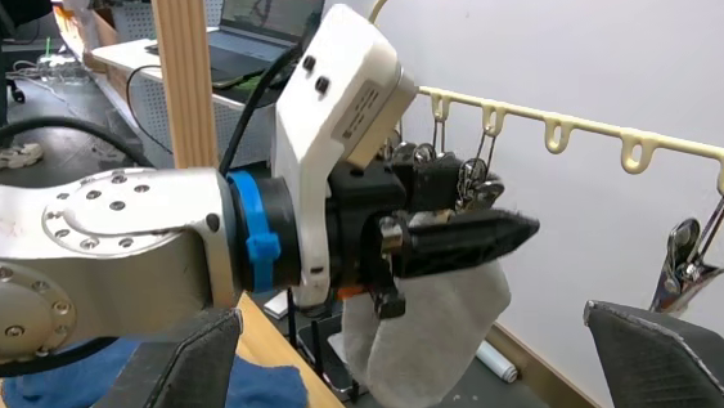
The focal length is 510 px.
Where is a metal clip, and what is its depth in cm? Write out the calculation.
Pixel: (686, 272)
Edge pixels: (672, 229), (713, 279)
Size in the image = √((713 − 672)² + (279 − 229)²) = 65 px
True size ≈ 2.6 cm
Distance = focal length × true size / size in the image = 510 × 2.6 / 65 = 20.4 cm
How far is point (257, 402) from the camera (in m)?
0.38
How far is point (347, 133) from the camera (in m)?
0.18
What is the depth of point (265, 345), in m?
0.43
